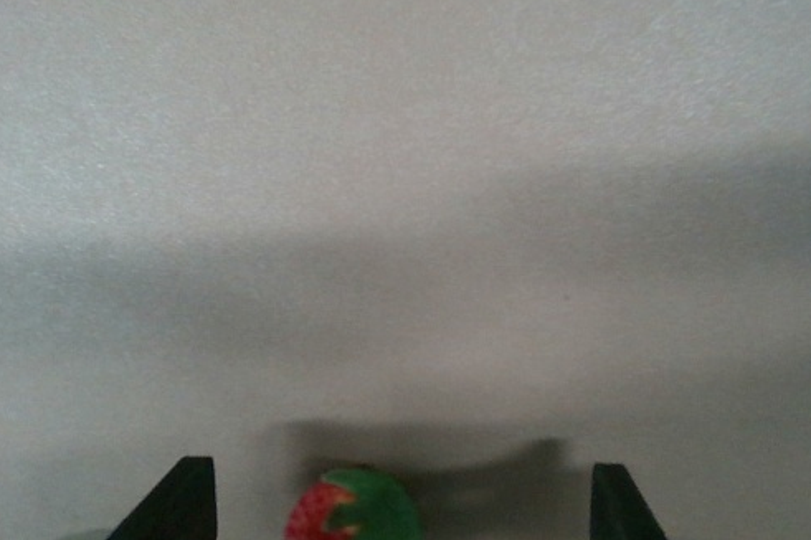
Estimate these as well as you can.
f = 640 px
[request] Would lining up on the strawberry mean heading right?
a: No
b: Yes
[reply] a
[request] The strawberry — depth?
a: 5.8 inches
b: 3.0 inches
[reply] a
